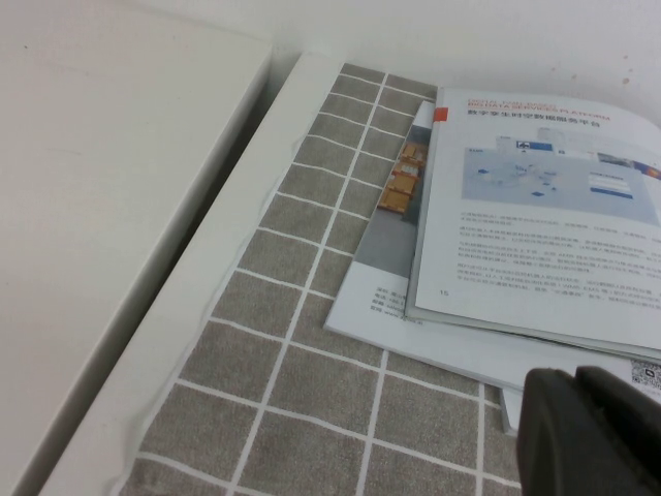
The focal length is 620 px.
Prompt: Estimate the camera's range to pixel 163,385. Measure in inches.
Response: 10.8 inches

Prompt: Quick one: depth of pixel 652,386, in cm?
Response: 30.7 centimeters

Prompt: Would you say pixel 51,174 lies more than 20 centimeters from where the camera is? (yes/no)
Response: yes

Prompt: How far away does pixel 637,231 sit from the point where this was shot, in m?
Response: 0.390 meters

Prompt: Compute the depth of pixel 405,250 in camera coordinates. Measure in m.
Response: 0.370 meters

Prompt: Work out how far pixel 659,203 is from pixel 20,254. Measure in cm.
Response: 39.5 centimeters

